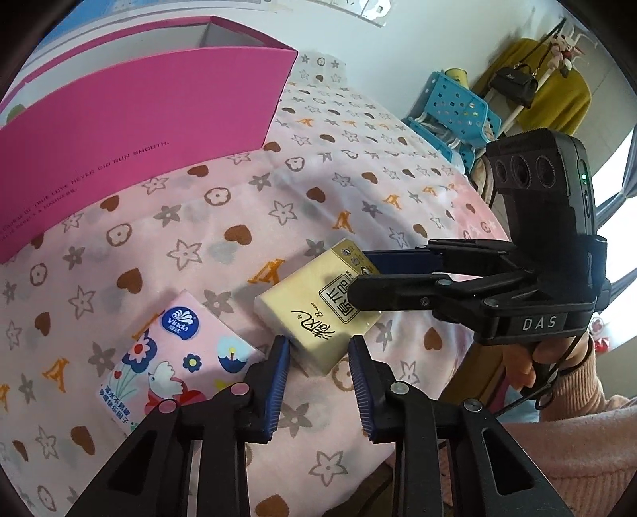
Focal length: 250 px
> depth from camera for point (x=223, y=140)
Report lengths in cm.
17.3 cm.
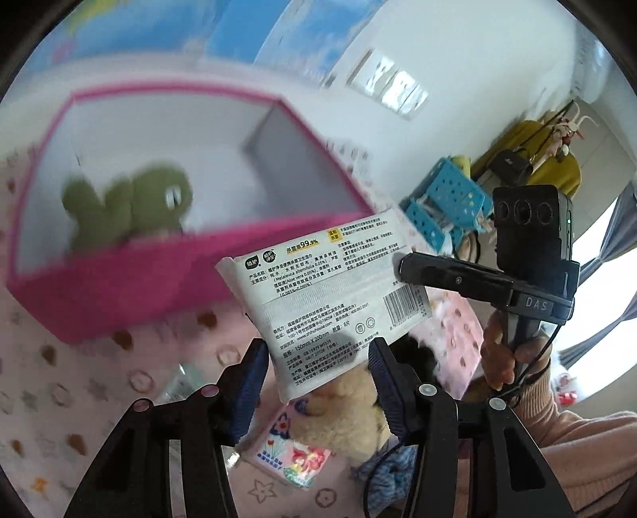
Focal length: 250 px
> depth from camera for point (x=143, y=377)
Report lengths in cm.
14.1 cm.
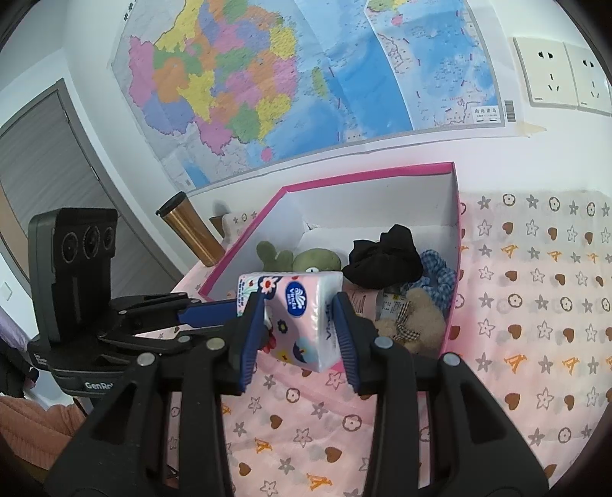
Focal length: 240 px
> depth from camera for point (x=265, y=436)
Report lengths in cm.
19.1 cm.
